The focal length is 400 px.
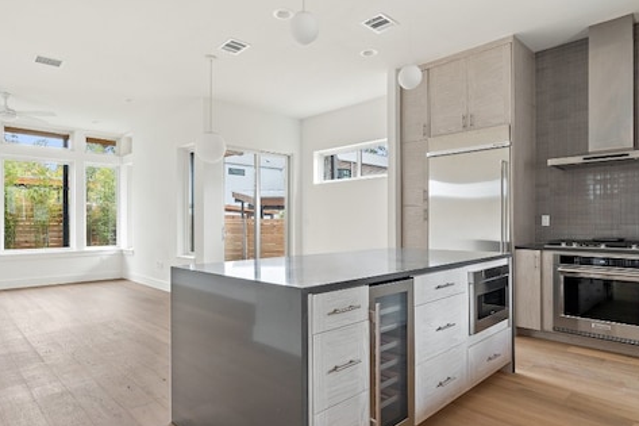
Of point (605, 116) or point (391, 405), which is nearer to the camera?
point (391, 405)

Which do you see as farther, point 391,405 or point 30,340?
point 30,340

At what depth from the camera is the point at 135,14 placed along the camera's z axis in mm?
3483

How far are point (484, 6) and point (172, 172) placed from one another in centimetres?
488

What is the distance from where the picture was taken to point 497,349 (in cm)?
286

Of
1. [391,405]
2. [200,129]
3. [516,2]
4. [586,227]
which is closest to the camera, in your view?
[391,405]

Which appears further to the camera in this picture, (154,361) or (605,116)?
(605,116)

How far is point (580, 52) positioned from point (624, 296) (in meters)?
2.44

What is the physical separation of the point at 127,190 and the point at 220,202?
313cm

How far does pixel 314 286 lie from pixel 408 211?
11.1 ft

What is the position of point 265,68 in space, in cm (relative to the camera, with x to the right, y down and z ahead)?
(-65, -171, 480)

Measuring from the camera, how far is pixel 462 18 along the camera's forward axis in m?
3.66

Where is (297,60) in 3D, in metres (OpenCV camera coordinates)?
(-0.25, -1.72, 4.58)

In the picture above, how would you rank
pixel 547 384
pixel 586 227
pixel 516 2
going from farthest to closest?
1. pixel 586 227
2. pixel 516 2
3. pixel 547 384

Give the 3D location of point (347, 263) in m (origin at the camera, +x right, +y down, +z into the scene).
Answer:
(0.16, 0.29, 2.29)

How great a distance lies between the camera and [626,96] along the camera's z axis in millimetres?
3724

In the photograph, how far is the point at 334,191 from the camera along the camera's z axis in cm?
664

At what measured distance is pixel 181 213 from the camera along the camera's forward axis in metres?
6.33

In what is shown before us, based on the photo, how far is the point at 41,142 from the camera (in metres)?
7.26

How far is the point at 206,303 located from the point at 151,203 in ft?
18.0

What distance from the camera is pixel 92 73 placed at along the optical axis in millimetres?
4866

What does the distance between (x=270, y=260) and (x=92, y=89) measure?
4.59 metres

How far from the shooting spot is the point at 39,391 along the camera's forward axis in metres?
2.63
